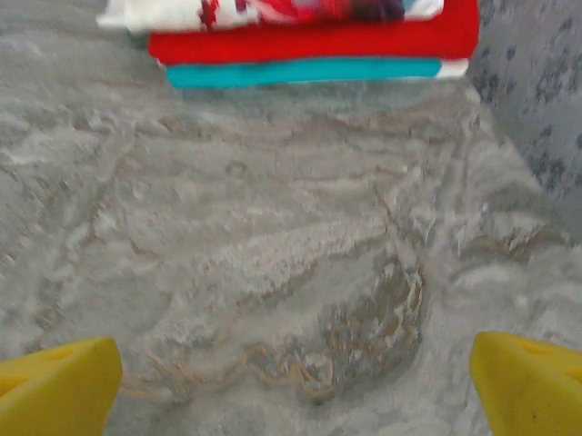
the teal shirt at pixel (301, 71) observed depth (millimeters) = 268
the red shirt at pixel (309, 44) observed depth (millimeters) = 261
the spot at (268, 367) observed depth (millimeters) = 180
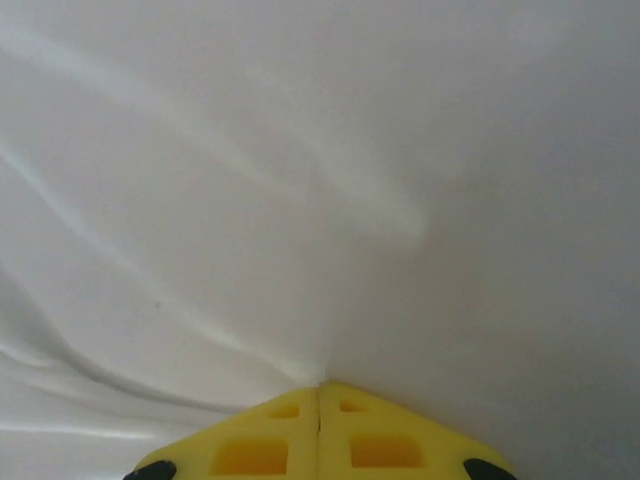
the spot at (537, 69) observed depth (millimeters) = 72
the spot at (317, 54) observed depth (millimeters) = 88
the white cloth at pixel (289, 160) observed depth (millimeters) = 93
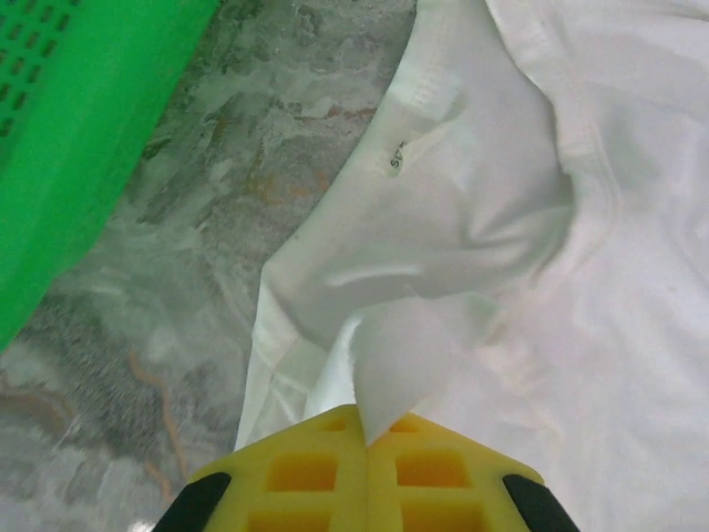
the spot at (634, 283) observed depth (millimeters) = 197
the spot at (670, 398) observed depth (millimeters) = 197
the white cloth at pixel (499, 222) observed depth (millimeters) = 192
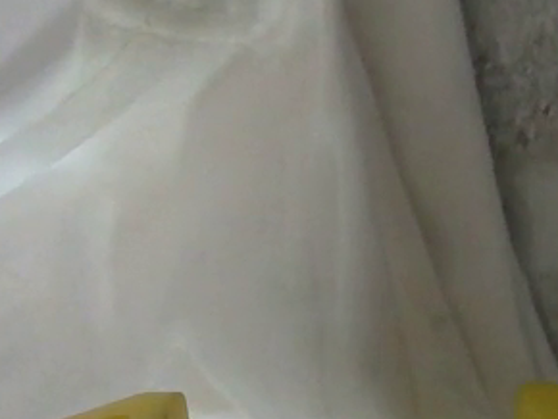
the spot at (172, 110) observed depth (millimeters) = 137
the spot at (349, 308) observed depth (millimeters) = 121
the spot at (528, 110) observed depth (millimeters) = 102
